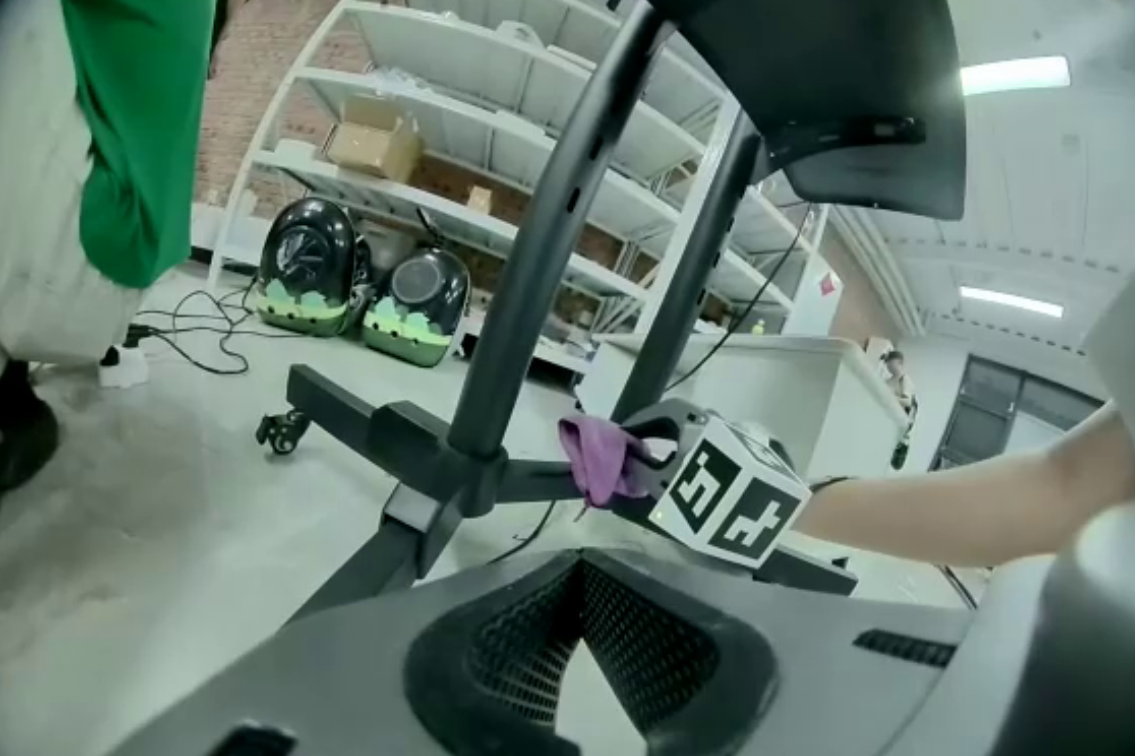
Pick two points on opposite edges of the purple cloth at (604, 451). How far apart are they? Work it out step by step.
True span ≈ 7.9 cm
Opposite edges: (595, 418), (616, 493)
Span in the image = √((616 − 595)² + (493 − 418)²) = 78 px
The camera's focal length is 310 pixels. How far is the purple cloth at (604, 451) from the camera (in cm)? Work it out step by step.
Depth = focal length × true span ÷ span in the image = 310 × 7.9 ÷ 78 = 31.4 cm
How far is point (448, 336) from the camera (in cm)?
96.2
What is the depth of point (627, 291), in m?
1.34
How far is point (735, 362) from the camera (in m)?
0.57
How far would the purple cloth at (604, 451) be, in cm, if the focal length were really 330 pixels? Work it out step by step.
Depth = focal length × true span ÷ span in the image = 330 × 7.9 ÷ 78 = 33.4 cm
